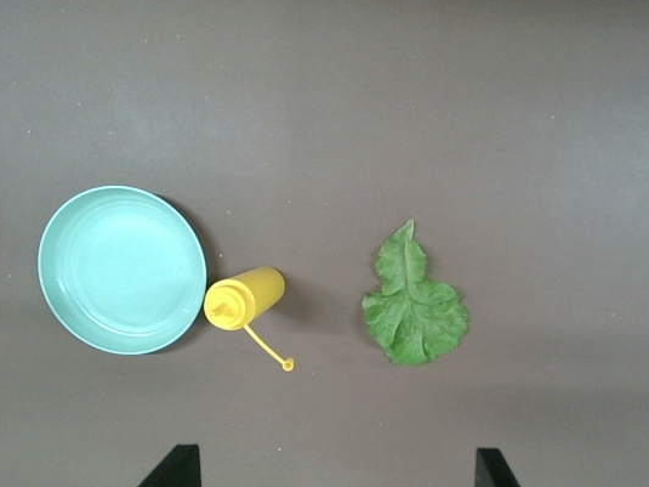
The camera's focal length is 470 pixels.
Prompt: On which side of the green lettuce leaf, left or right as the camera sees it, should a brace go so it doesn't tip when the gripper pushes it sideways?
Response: Right

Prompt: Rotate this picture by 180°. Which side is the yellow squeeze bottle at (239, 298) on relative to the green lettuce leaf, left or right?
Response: Right

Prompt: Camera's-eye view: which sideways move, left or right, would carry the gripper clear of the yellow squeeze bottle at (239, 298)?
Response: Right

